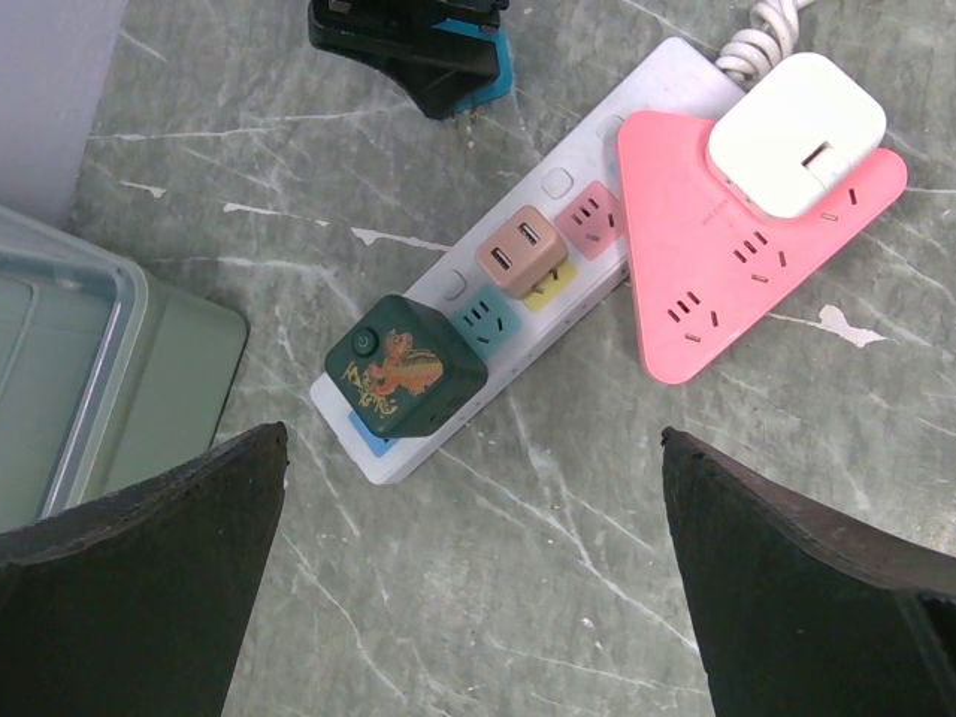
Which one's closer to my fingers, the grey-white adapter plug at (801, 130) or the dark green cube at (405, 369)?
Answer: The dark green cube.
